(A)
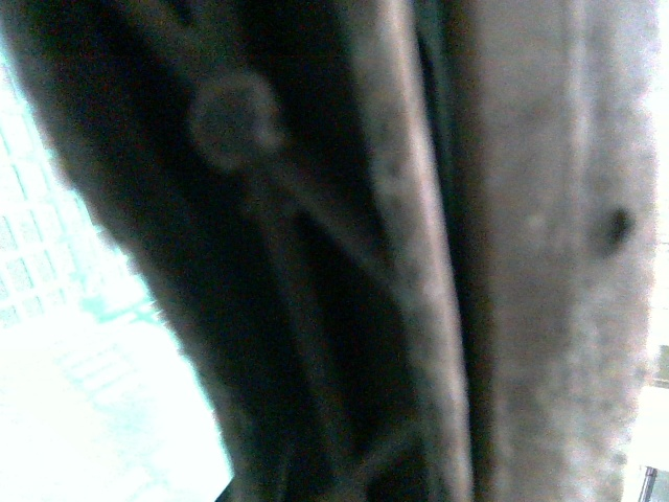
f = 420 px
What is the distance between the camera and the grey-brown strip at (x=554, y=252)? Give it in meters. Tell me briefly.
About 0.068m from the camera.
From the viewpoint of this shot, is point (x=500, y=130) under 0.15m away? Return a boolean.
true
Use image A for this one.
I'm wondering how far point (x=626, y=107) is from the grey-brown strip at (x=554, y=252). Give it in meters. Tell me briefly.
About 0.024m.
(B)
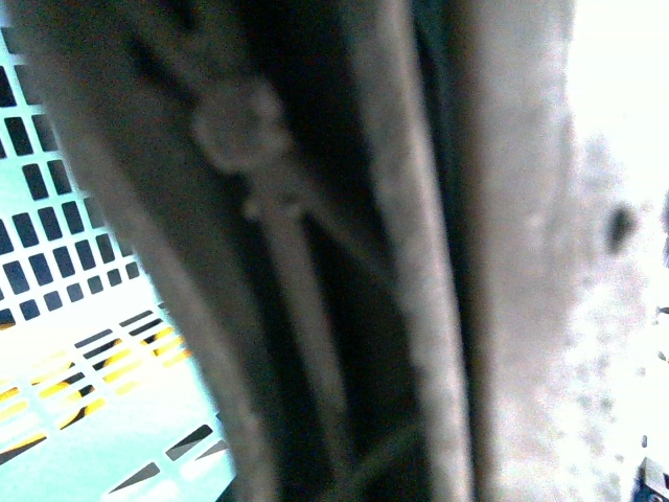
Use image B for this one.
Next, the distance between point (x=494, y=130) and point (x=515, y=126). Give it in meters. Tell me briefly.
Around 0.003m, point to point.
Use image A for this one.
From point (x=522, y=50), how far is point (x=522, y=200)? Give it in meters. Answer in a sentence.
I'd say 0.021m.
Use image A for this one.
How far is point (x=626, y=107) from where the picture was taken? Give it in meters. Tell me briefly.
0.061m from the camera.
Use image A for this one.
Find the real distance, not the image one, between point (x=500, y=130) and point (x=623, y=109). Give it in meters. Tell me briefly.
Around 0.019m.
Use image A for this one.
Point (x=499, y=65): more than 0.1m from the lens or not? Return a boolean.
false
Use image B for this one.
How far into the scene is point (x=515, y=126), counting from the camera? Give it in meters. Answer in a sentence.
The camera is 0.063m from point (x=515, y=126).
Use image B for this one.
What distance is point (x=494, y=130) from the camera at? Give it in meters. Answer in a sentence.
Point (x=494, y=130) sits about 0.064m away.
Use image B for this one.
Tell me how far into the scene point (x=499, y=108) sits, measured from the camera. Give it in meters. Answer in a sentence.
The depth is 0.063m.
